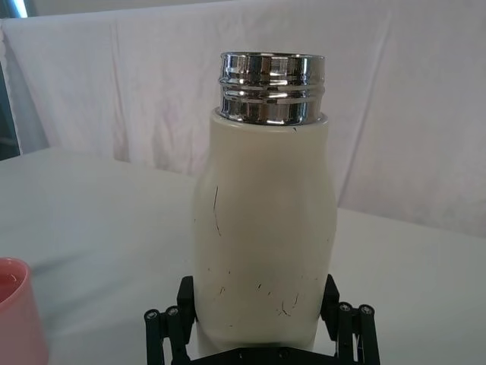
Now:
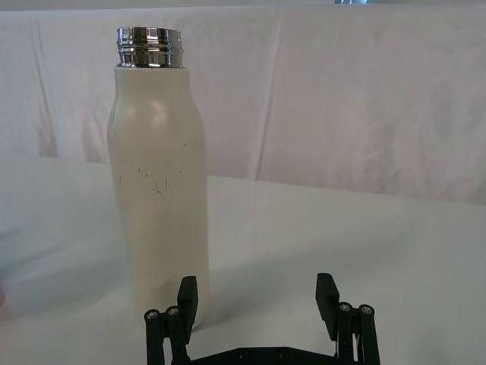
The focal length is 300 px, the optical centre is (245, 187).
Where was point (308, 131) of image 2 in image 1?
[413, 153]
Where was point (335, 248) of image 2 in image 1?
[463, 341]
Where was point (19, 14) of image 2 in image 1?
[102, 16]
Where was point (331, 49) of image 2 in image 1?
[461, 47]
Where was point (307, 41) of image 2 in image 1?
[426, 38]
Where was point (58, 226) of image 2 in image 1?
[117, 254]
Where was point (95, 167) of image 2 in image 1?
[162, 176]
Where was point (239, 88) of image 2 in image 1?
[328, 96]
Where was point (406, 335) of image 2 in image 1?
out of view
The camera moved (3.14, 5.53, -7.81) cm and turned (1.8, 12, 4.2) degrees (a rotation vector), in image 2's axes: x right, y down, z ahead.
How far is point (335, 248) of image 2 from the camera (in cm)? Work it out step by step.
In image 1: (463, 341)
Lens distortion: small
With the camera's turn undone = (463, 341) rotated by (-1.8, -12, -4.2) degrees = (390, 321)
Shift in y = 321 − 248 = 73 px
Pixels from centre = 321 − 187 = 134 px
Depth = (focal length × move down − pixels from centre × move ahead) ÷ shift = (300 × 5.53 − 134 × (-7.81)) ÷ 73 = (1659 − (-1046.54)) ÷ 73 = 2705.54 ÷ 73 = 37.1 cm
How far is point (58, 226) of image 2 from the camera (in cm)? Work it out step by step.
In image 1: (117, 254)
Lens distortion: small
With the camera's turn undone = (117, 254) rotated by (-1.8, -12, -4.2) degrees = (39, 286)
Shift in y = 286 − 226 = 60 px
Pixels from centre = 286 − 187 = 99 px
Depth = (focal length × move down − pixels from centre × move ahead) ÷ shift = (300 × 5.53 − 99 × (-7.81)) ÷ 60 = (1659 − (-773.19)) ÷ 60 = 2432.19 ÷ 60 = 40.5 cm
